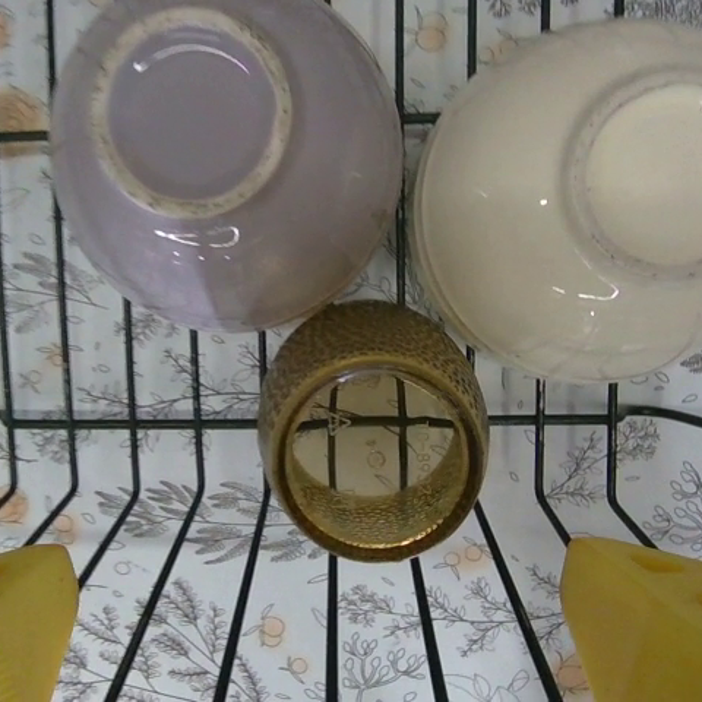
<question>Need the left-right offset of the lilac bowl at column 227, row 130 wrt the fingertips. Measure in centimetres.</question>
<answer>left by 2.1 cm</answer>
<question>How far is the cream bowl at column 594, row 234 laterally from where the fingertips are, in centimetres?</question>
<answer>right by 6.9 cm</answer>
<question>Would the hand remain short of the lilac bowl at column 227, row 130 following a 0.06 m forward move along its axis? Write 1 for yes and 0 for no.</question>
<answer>1</answer>
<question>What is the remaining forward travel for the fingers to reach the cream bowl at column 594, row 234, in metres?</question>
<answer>roughly 0.068 m</answer>
